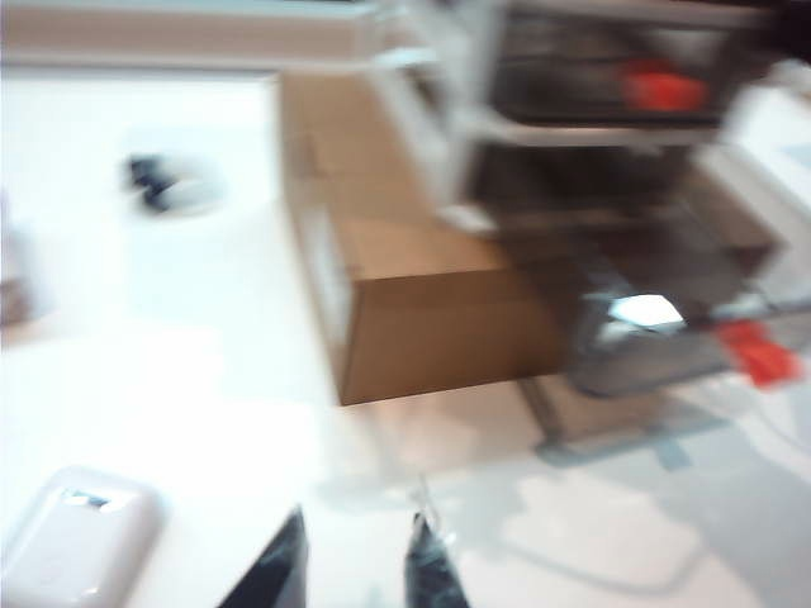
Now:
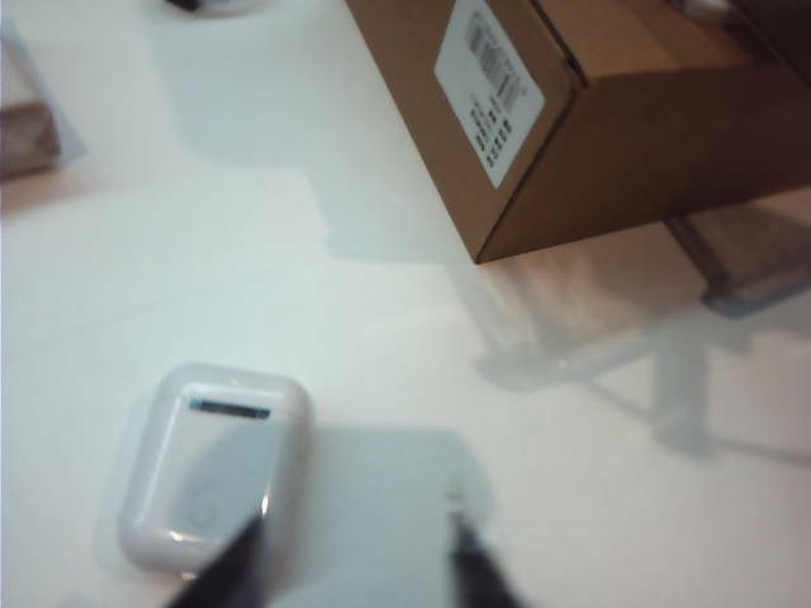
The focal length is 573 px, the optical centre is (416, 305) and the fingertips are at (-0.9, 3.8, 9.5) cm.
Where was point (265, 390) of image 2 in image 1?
[123, 490]
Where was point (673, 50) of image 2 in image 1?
[445, 259]
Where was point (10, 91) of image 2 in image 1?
[9, 270]
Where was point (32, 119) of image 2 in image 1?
[15, 288]
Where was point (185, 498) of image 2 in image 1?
[40, 561]
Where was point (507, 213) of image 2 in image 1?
[350, 367]
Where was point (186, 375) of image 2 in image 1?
[68, 474]
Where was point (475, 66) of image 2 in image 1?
[328, 262]
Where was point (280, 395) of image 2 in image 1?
[135, 495]
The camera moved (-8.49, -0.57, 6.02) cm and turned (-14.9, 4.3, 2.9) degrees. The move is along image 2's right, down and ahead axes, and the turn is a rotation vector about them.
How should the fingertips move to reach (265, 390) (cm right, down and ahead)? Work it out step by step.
Same point in image 1: (123, 490)
Lens distortion: small
Corrected for the turn = (123, 490) rotated by (14.9, -4.3, -2.9) degrees = (90, 354)
Shift in x = 90 - 265 = -175 px
Pixels from centre = 90 - 416 = -326 px
Depth = (focal length · move right - pixels from centre · move ahead) / shift = (573 · (-8.49) - (-326) · 6.02) / (-175) = (-4864.77 - (-1962.52)) / (-175) = -2902.25 / (-175) = 16.6 cm
Right of the camera = (x - centre x) · depth / focal length = (265 - 416) · 16.6 / 573 = -4.4 cm
Down from the camera = (y - centre y) · depth / focal length = (390 - 305) · 16.6 / 573 = 2.5 cm
From the fingertips = (right, down, depth) - fingertips = (-4.4, 2.5, 16.6) - (-0.9, 3.8, 9.5) = (-3.5, -1.3, 7.1) cm
Would closing now pinch that exact spot? no
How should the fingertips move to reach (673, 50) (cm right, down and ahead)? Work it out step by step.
Same point in image 1: (445, 259)
Lens distortion: small
Corrected for the turn = (445, 259) rotated by (14.9, -4.3, -2.9) degrees = (396, 102)
Shift in x = 396 - 673 = -277 px
Pixels from centre = 396 - 416 = -20 px
Depth = (focal length · move right - pixels from centre · move ahead) / shift = (573 · (-8.49) - (-20) · 6.02) / (-277) = (-4864.77 - (-120.4)) / (-277) = -4744.37 / (-277) = 17.1 cm
Right of the camera = (x - centre x) · depth / focal length = (673 - 416) · 17.1 / 573 = 7.7 cm
Down from the camera = (y - centre y) · depth / focal length = (50 - 305) · 17.1 / 573 = -7.6 cm
From the fingertips = (right, down, depth) - fingertips = (7.7, -7.6, 17.1) - (-0.9, 3.8, 9.5) = (8.6, -11.4, 7.6) cm
Would closing now pinch that exact spot? no
